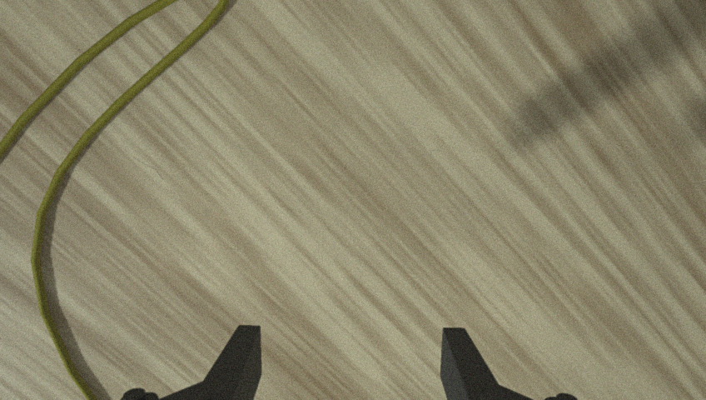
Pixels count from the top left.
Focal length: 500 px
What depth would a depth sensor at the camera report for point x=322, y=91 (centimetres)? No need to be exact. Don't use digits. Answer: Nineteen centimetres
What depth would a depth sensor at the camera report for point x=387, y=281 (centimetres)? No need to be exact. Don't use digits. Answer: Twenty-one centimetres
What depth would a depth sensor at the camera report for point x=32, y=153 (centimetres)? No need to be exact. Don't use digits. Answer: Nineteen centimetres
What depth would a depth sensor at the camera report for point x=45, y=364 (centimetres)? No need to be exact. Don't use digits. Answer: Twenty-one centimetres
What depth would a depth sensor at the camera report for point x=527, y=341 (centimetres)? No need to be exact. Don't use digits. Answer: Twenty-two centimetres
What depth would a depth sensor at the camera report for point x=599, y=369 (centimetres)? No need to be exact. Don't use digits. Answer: Twenty-two centimetres
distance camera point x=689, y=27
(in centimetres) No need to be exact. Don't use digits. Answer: Eighteen centimetres
